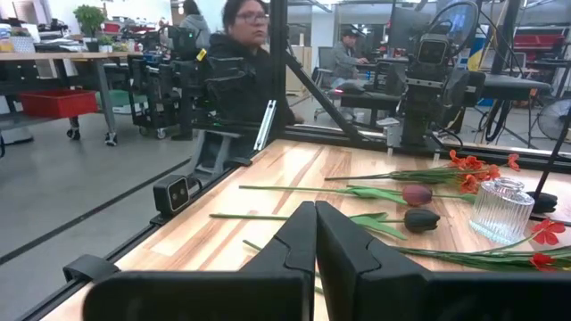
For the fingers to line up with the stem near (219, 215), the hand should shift 114 millimetres to the left.
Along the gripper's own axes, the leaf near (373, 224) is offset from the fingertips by 114 millimetres to the right, 174 millimetres down and 261 millimetres forward.
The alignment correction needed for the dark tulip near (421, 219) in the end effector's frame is 178 millimetres to the right and 162 millimetres down.
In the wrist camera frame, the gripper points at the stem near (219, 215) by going down.
